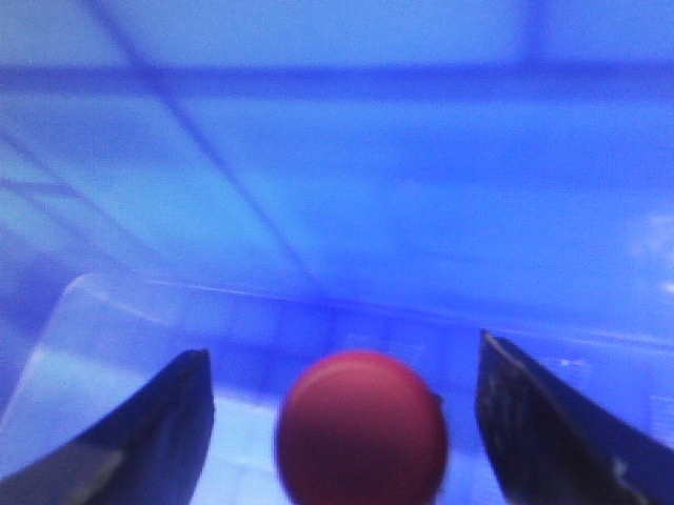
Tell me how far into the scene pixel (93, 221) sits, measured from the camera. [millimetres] 162 mm
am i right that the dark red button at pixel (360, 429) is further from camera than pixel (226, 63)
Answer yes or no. Yes
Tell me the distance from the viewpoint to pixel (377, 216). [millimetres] 115 mm
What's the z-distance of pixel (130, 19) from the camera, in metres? 0.078 m
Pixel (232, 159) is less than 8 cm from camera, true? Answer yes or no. No
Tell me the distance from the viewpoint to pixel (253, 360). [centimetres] 19.7 cm
